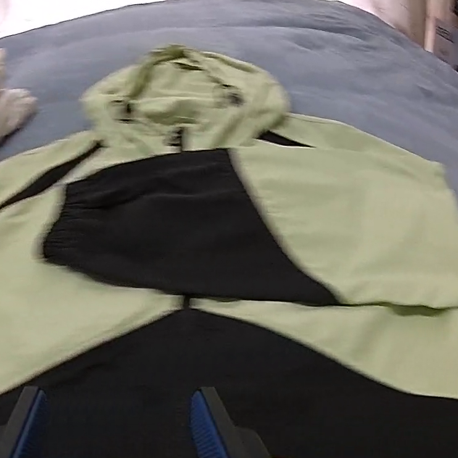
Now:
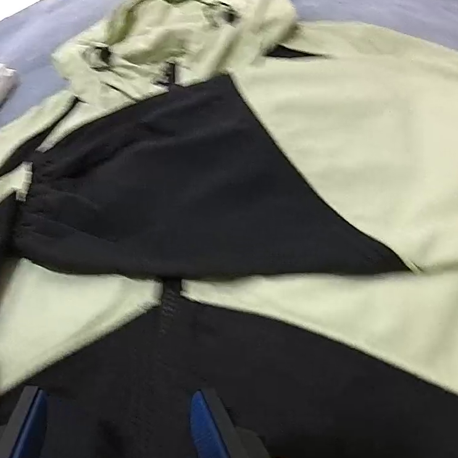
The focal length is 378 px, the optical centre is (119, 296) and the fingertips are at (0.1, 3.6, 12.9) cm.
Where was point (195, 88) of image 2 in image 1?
[201, 155]
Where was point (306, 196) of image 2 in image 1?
[277, 250]
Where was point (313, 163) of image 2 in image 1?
[285, 228]
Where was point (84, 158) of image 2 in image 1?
[112, 195]
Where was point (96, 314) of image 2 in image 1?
[129, 314]
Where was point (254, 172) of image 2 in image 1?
[242, 228]
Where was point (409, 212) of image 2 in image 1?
[348, 268]
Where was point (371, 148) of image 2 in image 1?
[328, 221]
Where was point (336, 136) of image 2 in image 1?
[304, 210]
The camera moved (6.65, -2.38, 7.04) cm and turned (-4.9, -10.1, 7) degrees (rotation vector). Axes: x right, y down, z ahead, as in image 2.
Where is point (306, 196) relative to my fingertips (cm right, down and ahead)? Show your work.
Match in image 1: (277, 250)
Lens distortion: too large to triangulate
Depth ≈ 17.8 cm
Right of the camera ≈ 9.9 cm
Down from the camera ≈ -5.3 cm
From the fingertips = (right, down, depth) - fingertips = (9.9, -5.3, 17.8) - (0.1, 3.6, 12.9) = (9.8, -8.9, 4.9) cm
Would closing now pinch that exact spot? no
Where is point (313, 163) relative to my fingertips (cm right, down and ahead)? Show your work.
Match in image 1: (285, 228)
Lens distortion: too large to triangulate
Depth ≈ 18.8 cm
Right of the camera ≈ 11.2 cm
Down from the camera ≈ -7.6 cm
From the fingertips = (right, down, depth) - fingertips = (11.2, -7.6, 18.8) - (0.1, 3.6, 12.9) = (11.1, -11.2, 5.9) cm
Would closing now pinch that exact spot? no
